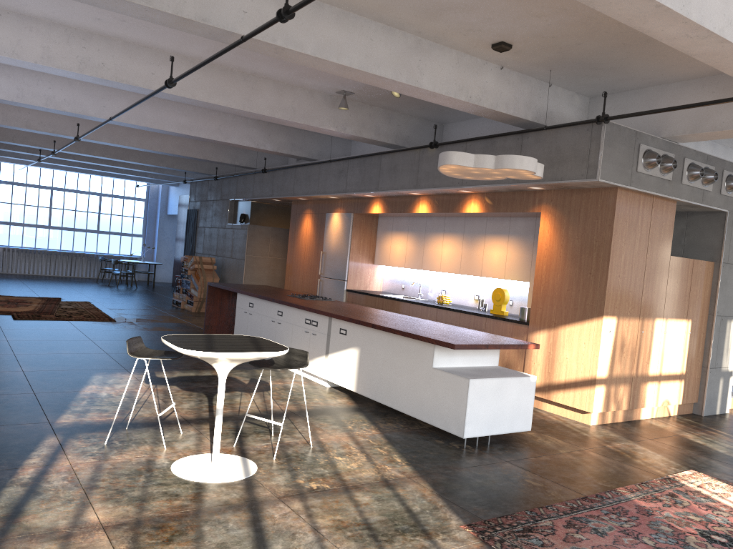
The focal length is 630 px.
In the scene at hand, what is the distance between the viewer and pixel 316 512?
4105 mm

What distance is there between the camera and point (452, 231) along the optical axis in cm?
1014

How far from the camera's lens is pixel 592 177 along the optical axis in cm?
674

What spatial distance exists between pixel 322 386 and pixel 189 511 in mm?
4051

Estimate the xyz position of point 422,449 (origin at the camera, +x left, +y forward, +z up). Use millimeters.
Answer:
(-264, 5704, -1450)

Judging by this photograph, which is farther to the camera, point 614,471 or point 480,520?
point 614,471

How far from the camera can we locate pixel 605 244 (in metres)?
7.13

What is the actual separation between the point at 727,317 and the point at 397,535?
652 centimetres

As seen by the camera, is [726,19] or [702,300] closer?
[726,19]

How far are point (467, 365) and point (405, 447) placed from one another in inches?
46.8

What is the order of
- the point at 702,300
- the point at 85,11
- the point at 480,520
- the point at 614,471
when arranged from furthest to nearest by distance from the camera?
1. the point at 702,300
2. the point at 85,11
3. the point at 614,471
4. the point at 480,520

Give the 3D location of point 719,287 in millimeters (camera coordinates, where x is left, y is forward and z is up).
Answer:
(-4258, 8291, 17)

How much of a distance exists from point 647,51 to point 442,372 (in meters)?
3.77

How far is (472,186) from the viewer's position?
27.1 ft

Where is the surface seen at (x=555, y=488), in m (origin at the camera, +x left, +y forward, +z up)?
(-1.28, 5.00, -1.58)

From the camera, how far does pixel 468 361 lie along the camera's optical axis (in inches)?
255

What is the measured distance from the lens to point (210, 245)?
1621 centimetres

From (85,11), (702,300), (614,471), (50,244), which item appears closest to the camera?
(614,471)

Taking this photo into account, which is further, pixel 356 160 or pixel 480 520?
pixel 356 160

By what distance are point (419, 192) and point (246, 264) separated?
609 cm

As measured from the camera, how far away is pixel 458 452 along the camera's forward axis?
572 cm

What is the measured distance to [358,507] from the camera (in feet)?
14.0

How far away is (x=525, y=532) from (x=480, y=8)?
435 cm
